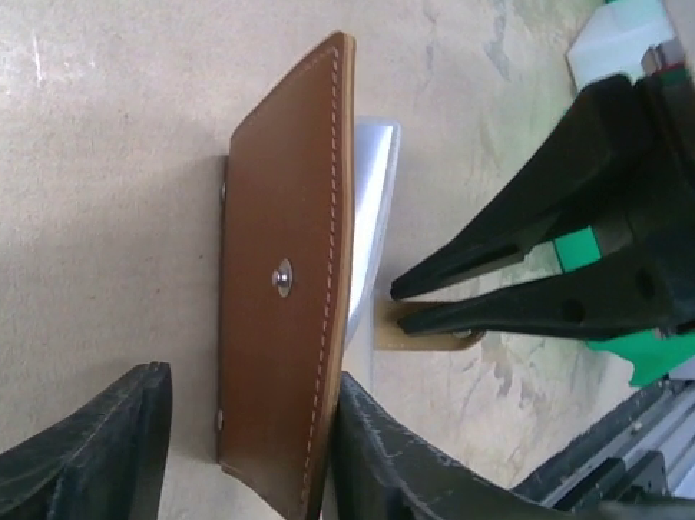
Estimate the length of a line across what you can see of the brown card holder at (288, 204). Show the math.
True span ~ 10.4 cm
Edge pixels: (274, 507), (296, 67)
Span in the image = sqrt((296 - 274)**2 + (507 - 67)**2) = 441 px
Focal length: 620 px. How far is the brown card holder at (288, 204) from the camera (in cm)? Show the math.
Distance from the camera = focal length * true span / span in the image = 620 * 10.4 / 441 = 14.6 cm
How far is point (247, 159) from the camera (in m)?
0.177
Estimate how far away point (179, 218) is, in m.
0.194
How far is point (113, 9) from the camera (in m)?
0.182
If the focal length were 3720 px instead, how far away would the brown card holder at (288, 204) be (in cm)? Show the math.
Distance from the camera = focal length * true span / span in the image = 3720 * 10.4 / 441 = 87.7 cm
